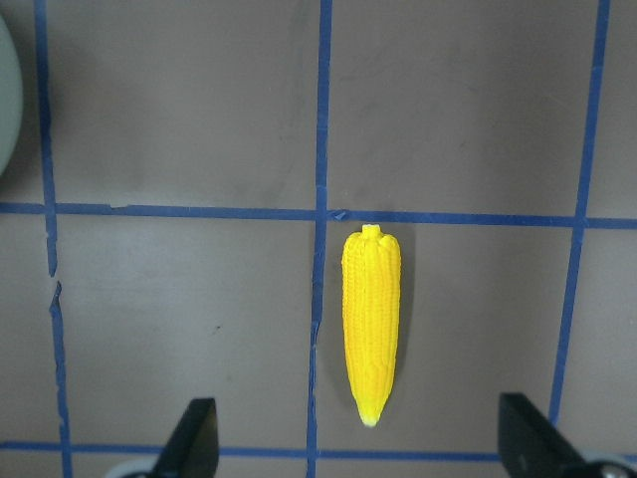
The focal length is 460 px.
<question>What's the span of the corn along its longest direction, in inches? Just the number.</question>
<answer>7.3</answer>
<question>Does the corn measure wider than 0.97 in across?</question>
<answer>yes</answer>
